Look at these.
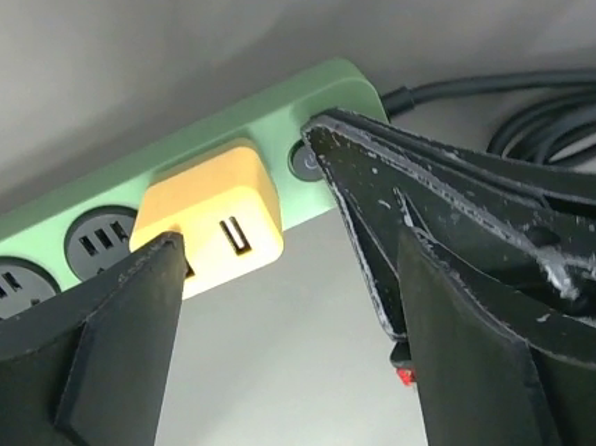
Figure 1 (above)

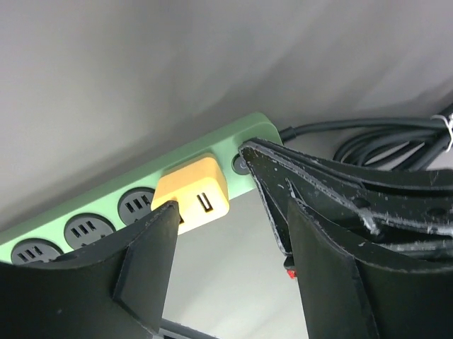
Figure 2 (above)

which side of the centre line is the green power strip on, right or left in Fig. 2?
Left
